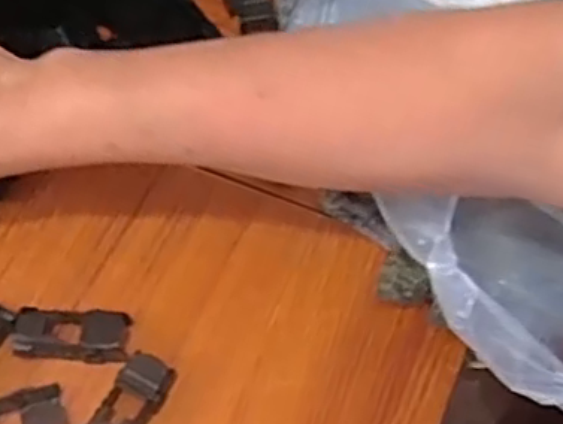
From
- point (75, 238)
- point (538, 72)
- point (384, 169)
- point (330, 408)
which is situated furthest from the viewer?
point (75, 238)

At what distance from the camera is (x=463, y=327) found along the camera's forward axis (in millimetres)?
401

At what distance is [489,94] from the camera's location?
33.7 centimetres

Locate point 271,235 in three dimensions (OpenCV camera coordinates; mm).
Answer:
(-6, 12, 463)

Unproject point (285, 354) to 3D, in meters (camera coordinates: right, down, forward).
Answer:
(0.002, 0.070, 0.424)

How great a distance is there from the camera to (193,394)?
408 millimetres

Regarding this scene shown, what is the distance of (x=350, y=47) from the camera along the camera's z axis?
35.2 cm

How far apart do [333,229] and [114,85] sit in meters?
0.155

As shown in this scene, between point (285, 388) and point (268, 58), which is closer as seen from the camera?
point (268, 58)

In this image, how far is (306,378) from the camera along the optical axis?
1.376 feet

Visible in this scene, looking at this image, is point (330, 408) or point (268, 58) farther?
point (330, 408)

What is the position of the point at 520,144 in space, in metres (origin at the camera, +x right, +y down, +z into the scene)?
(0.092, -0.026, 0.341)

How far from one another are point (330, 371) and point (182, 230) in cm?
10.9

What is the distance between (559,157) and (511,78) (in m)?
0.036

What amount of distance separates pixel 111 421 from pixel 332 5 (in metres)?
0.250

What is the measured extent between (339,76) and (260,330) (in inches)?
5.62

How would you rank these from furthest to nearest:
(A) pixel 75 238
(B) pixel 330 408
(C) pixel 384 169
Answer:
(A) pixel 75 238 → (B) pixel 330 408 → (C) pixel 384 169

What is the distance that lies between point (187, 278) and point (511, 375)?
0.164 meters

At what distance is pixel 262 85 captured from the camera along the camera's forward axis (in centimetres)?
35.5

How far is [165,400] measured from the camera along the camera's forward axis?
0.404 meters

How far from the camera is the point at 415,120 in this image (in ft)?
1.141

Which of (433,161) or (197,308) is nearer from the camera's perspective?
(433,161)

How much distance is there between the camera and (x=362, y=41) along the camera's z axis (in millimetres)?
353
